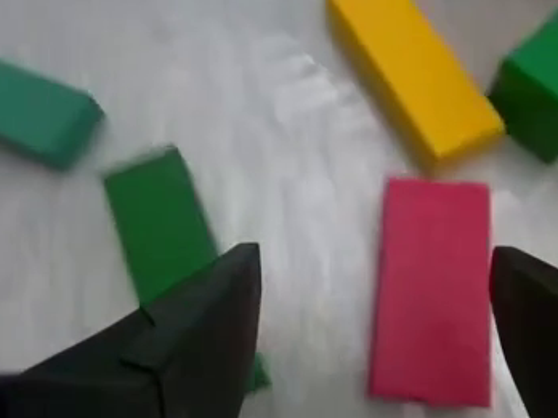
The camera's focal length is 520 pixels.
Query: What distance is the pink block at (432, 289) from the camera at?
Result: From where the picture was taken, the pink block at (432, 289) is about 138 millimeters away.
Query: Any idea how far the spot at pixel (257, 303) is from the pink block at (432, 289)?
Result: The straight-line distance between the spot at pixel (257, 303) and the pink block at (432, 289) is 56 millimeters.
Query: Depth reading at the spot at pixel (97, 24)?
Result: The range from the camera to the spot at pixel (97, 24) is 206 millimeters.
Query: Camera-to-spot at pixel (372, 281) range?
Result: The z-distance from the camera to the spot at pixel (372, 281) is 155 millimeters.
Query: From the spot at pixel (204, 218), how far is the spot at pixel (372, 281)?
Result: A straight line from the spot at pixel (204, 218) to the spot at pixel (372, 281) would be 53 millimeters long.
